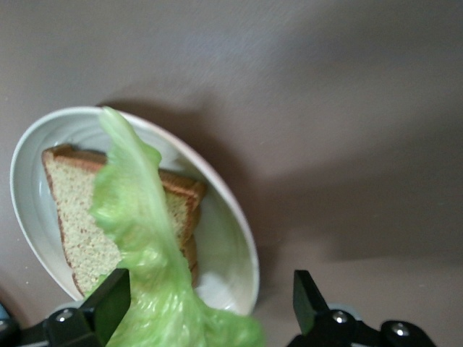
required lateral move for the lettuce leaf: left
Up or down in image to aim the fingers at the lettuce leaf: down
